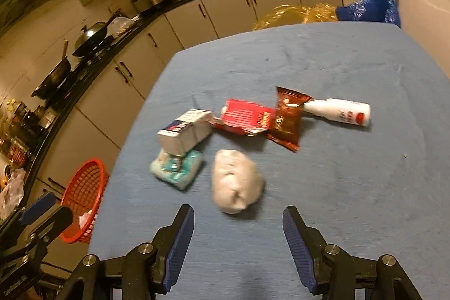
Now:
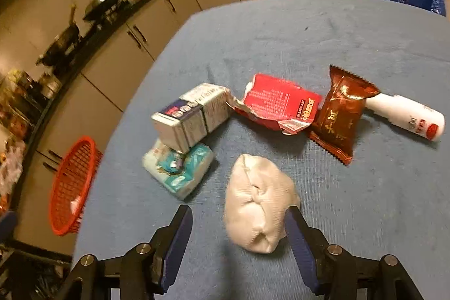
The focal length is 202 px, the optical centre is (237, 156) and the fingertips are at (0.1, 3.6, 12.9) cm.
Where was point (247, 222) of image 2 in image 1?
[227, 188]
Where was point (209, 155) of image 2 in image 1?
[199, 157]
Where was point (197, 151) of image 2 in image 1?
[191, 155]
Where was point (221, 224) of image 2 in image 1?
[211, 202]
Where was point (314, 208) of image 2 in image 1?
[273, 182]
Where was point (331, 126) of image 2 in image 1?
[280, 127]
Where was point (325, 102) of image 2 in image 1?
[275, 112]
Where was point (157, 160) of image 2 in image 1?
[162, 165]
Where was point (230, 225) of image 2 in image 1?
[216, 194]
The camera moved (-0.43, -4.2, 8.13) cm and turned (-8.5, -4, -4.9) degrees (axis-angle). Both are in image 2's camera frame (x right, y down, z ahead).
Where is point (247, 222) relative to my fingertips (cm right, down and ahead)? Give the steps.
Match in image 1: (227, 188)
Lens distortion: small
Corrected for the turn = (227, 188) rotated by (8.5, 4, 4.9) degrees = (240, 157)
Shift in y = 157 - 222 = -65 px
Pixels from centre = 157 - 156 = 1 px
Depth = (focal length * move down - pixels from centre * move ahead) / shift = (202 * (-4.2) - 1 * 8.13) / (-65) = (-848.4 - 8.13) / (-65) = -856.53 / (-65) = 13.2 cm
Right of the camera ~ 0.6 cm
Down from the camera ~ 4.5 cm
Offset = (right, down, depth) - fingertips = (0.6, 4.5, 13.2) - (0.1, 3.6, 12.9) = (0.5, 0.9, 0.3) cm
Would the fingertips close on that exact spot? yes
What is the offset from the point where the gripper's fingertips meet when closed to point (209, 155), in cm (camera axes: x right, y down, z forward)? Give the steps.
Match in image 1: (199, 157)
Lens distortion: small
Corrected for the turn = (199, 157) rotated by (8.5, 4, 4.9) degrees = (214, 124)
Shift in y = 124 - 155 = -31 px
Pixels from centre = 124 - 156 = -32 px
Depth = (focal length * move down - pixels from centre * move ahead) / shift = (202 * (-4.2) - (-32) * 8.13) / (-31) = (-848.4 - (-260.16)) / (-31) = -588.24 / (-31) = 19.0 cm
Right of the camera = (x - centre x) * depth / focal length = (209 - 237) * 19.0 / 202 = -2.6 cm
Down from the camera = (y - centre y) * depth / focal length = (155 - 156) * 19.0 / 202 = -0.1 cm
Offset = (right, down, depth) - fingertips = (-2.6, -0.1, 19.0) - (0.1, 3.6, 12.9) = (-2.7, -3.7, 6.1) cm
Would the fingertips close on that exact spot? no
